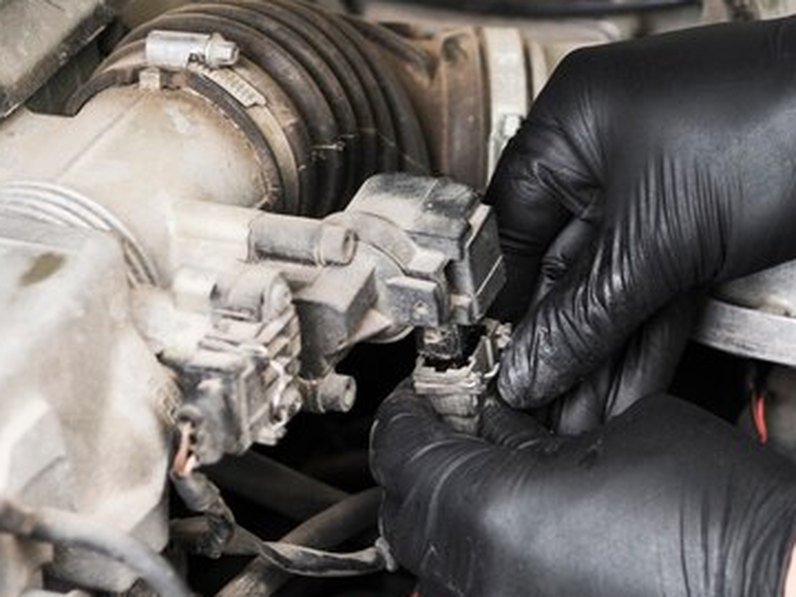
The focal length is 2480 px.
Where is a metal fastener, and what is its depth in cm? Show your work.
Position in the image: (189, 49)
Edges: (147, 47), (239, 54)
Span in the image = √((239 - 147)² + (54 - 47)²) = 92 px
Physical span ≈ 3.6 cm
Depth = focal length · physical span / span in the image = 2480 · 3.6 / 92 = 97.0 cm
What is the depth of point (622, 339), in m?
0.995
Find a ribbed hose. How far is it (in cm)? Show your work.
Position in the image: (308, 80)
Edges: (149, 23), (427, 151)
Span in the image = √((427 - 149)² + (151 - 23)²) = 306 px
Physical span ≈ 12.4 cm
Depth = focal length · physical span / span in the image = 2480 · 12.4 / 306 = 100.5 cm
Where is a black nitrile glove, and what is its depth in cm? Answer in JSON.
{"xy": [697, 184], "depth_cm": 99.4}
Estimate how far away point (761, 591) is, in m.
0.875
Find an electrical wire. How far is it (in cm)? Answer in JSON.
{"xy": [96, 542], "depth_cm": 78.4}
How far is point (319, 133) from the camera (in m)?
0.990
